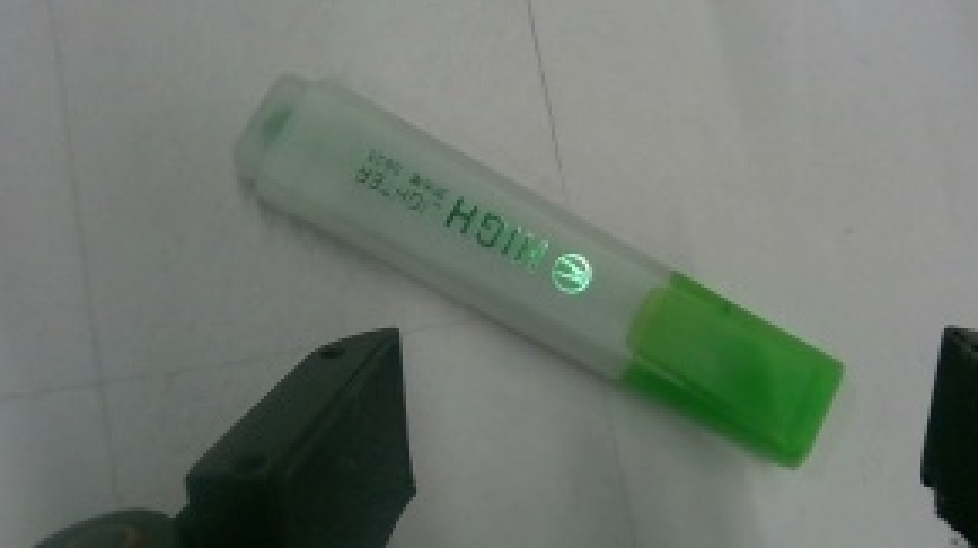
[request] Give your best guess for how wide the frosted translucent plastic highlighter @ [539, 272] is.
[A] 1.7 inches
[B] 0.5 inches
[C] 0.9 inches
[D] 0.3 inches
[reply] [C] 0.9 inches
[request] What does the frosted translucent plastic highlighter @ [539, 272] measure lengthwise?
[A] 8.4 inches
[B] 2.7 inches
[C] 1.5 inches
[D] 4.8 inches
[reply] [D] 4.8 inches
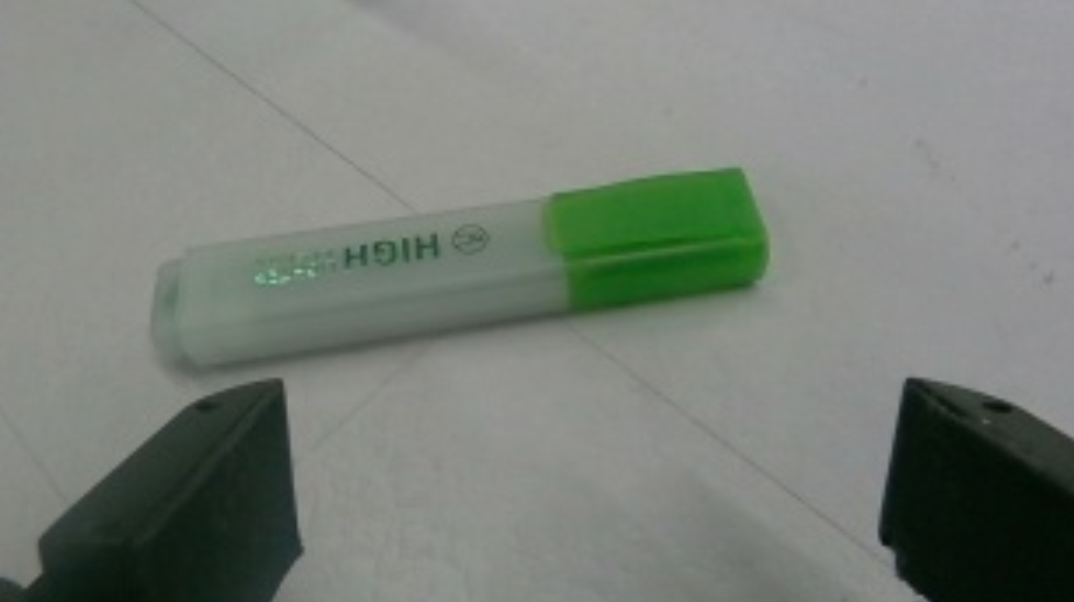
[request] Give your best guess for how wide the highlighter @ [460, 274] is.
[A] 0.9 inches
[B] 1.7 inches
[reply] [A] 0.9 inches
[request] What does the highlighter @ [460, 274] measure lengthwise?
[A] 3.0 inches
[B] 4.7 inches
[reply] [B] 4.7 inches
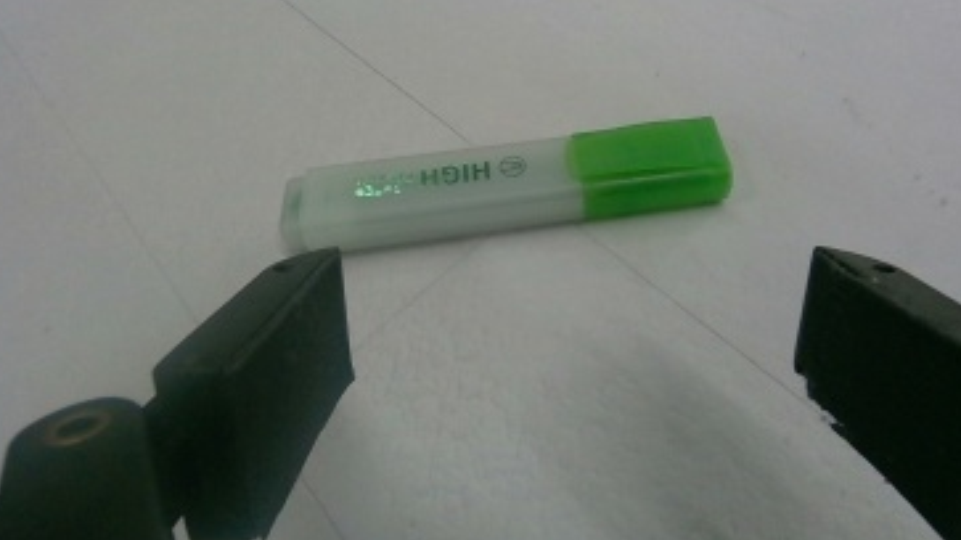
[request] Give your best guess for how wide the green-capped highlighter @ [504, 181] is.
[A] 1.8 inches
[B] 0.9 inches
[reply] [B] 0.9 inches
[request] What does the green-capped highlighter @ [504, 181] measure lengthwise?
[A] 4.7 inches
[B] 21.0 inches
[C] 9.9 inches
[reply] [A] 4.7 inches
